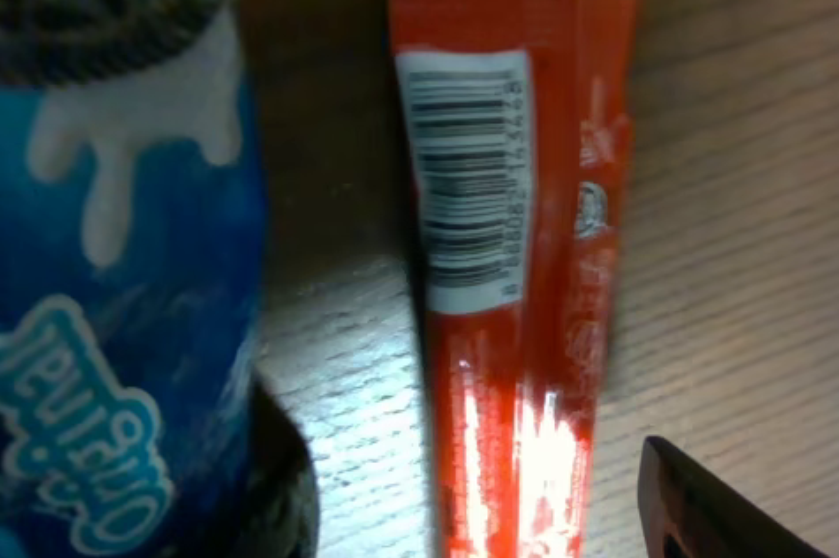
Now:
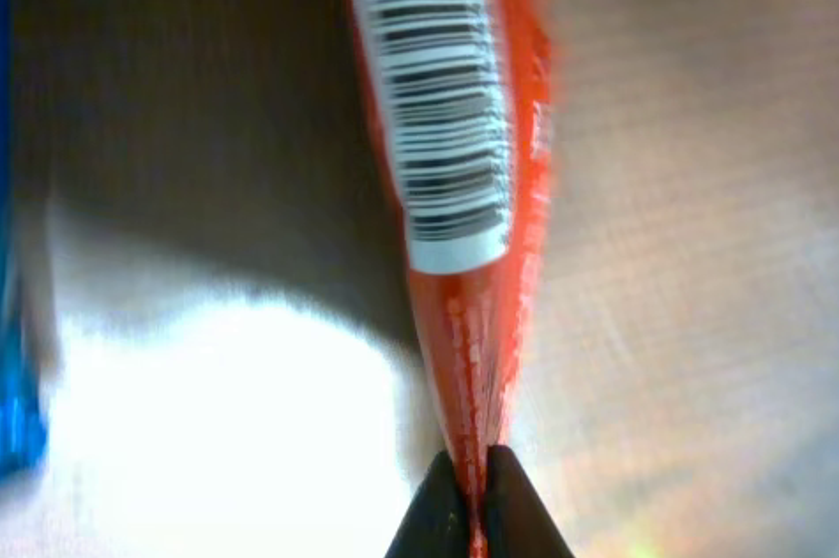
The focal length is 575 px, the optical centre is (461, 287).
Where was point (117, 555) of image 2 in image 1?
out of view
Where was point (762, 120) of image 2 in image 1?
[814, 347]
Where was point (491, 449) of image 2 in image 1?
on the gripper
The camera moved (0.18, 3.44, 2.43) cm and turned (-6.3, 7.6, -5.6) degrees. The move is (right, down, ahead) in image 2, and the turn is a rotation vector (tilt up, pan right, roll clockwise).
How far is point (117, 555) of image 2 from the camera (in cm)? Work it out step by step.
Same point in image 1: out of view, so can't triangulate
Depth ≈ 10.9 cm
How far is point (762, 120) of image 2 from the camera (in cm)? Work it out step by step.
Same point in image 1: (814, 347)
Lens distortion: small
Without the rotation = (814, 347) rotated by (6.3, -7.6, 5.6) degrees = (710, 310)
Shift in y = 310 - 120 = 190 px
Pixels from centre = 310 - 287 = 23 px
Depth = (focal length · move down - pixels from centre · move ahead) / shift = (575 · 3.44 - 23 · 2.43) / 190 = (1978 - 55.89) / 190 = 1922.11 / 190 = 10.1 cm
